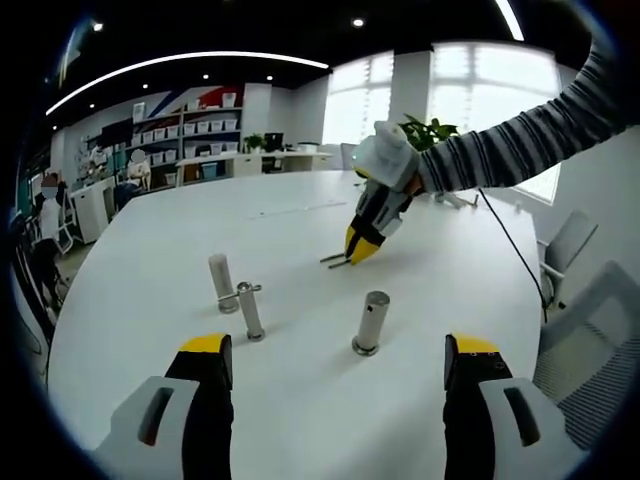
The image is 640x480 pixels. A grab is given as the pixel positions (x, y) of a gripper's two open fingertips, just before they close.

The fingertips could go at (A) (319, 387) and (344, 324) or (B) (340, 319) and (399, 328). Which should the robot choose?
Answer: B

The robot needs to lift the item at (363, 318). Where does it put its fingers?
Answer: [[338, 320], [401, 326]]

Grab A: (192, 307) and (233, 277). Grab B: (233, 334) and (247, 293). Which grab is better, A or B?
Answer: B

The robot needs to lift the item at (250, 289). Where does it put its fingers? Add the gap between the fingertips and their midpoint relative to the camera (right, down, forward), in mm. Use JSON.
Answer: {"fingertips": [[232, 336], [273, 295]], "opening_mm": 62, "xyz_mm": [-71, 62, 173]}

